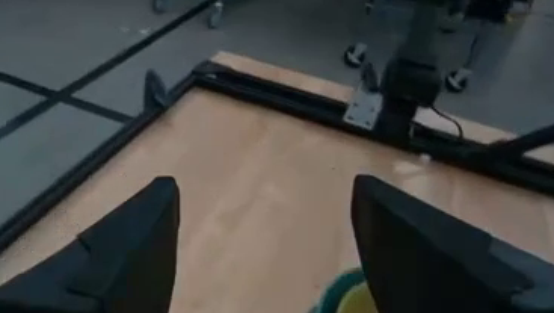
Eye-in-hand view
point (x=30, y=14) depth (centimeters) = 264.7
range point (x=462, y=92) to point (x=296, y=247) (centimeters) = 227.4
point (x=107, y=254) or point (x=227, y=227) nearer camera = point (x=107, y=254)
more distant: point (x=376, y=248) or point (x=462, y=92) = point (x=462, y=92)
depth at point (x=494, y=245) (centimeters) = 7.9
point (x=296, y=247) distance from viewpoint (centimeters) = 62.1
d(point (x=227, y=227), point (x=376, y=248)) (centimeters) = 54.0
